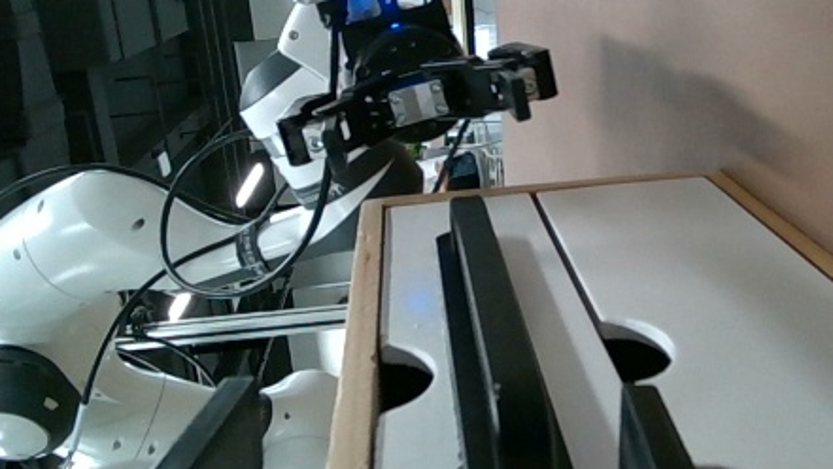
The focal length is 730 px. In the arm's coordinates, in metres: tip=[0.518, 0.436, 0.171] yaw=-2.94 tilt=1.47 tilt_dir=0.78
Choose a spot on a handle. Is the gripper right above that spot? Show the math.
Handle: pixel (499, 443)
Where the gripper would land: (505, 399)
Error right in the picture ~ 0.006 m
Error up in the picture ~ -0.006 m
Picture right, in the arm's axes = (cos(yaw), sin(yaw)) = (cos(-2.94), sin(-2.94)) = (-0.980, -0.200)
Picture up, in the arm's axes = (-sin(yaw), cos(yaw)) = (0.200, -0.980)
Move = error right * picture right + error up * picture up = 0.006 * (-0.980, -0.200) + (-0.006) * (0.200, -0.980) = (-0.007, 0.005) m
Goal = tip + move = (0.518, 0.436) + (-0.007, 0.005) = (0.511, 0.441) m
Length of the move = sqrt((-0.007)**2 + 0.005**2) = 0.009 m
Lined up (within 0.02 m)? 0.009 < 0.02, so yes
